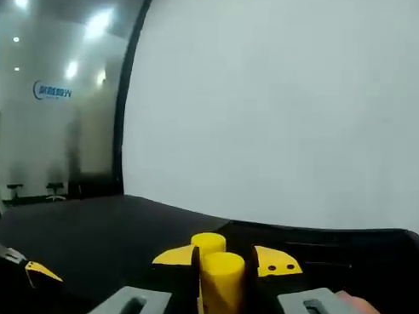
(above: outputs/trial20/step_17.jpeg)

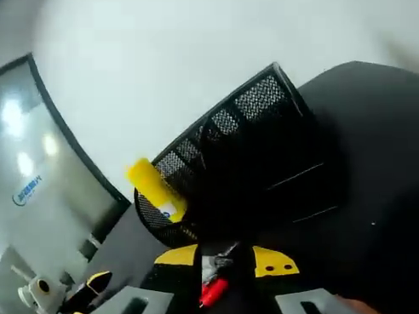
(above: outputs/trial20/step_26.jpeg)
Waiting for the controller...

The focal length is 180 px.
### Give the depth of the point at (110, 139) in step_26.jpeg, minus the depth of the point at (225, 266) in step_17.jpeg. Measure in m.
0.679 meters

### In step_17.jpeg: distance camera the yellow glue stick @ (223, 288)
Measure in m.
0.086 meters

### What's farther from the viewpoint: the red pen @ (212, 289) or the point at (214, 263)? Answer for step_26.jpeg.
the point at (214, 263)

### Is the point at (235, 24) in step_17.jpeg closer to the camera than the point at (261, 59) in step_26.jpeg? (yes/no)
no

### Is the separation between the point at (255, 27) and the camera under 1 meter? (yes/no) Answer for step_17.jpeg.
yes

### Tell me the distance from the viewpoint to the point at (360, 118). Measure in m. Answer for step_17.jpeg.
0.312 meters

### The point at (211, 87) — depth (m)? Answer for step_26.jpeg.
0.495 meters

